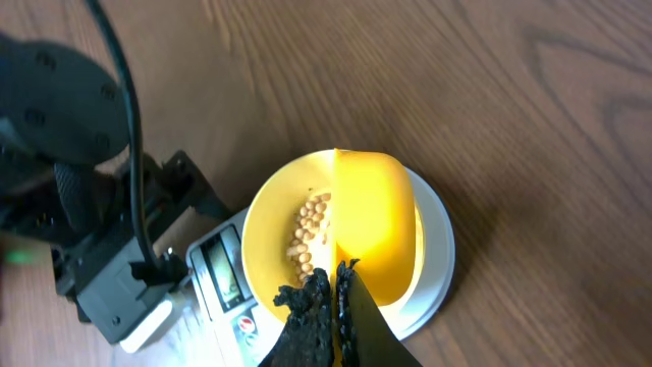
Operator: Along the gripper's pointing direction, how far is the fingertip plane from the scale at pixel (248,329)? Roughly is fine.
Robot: 122 millimetres
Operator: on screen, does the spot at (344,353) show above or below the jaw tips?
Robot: below
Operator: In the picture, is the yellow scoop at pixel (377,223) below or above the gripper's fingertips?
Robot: above
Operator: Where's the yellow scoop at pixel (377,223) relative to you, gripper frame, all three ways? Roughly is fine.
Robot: 19 millimetres right; 10 millimetres up; 27 millimetres forward
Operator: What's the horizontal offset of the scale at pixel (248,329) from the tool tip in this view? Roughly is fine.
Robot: 62 millimetres left
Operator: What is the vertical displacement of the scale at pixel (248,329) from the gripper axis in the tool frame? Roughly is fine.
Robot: 150 millimetres down
